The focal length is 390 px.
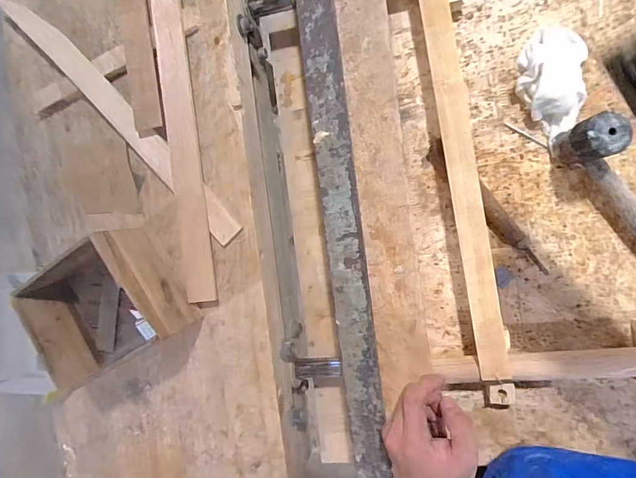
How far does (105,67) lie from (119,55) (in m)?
0.022

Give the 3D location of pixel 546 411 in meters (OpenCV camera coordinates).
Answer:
(0.299, 0.225, 0.512)

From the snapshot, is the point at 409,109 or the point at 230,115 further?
the point at 409,109

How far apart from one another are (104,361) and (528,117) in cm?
60.3

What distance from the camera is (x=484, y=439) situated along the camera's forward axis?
538mm

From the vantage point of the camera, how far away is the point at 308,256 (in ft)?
1.899

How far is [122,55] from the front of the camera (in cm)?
46.1

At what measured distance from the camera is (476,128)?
1.653ft

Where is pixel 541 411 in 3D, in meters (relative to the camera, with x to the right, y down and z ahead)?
(0.294, 0.225, 0.514)

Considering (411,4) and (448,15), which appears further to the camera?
(411,4)

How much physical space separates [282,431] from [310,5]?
0.504m

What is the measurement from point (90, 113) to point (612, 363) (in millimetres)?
689

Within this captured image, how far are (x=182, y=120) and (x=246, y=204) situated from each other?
12.2 cm

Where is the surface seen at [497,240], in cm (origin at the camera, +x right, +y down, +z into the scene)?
(23.7, 0.1, 50.9)

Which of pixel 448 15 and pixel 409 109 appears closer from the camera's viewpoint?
pixel 448 15

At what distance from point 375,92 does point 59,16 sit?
1.296ft

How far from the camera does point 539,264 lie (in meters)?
0.491

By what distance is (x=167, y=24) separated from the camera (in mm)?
446

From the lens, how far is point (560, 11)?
1.540 ft

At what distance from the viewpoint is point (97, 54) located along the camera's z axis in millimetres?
472

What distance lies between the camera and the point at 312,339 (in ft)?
1.909
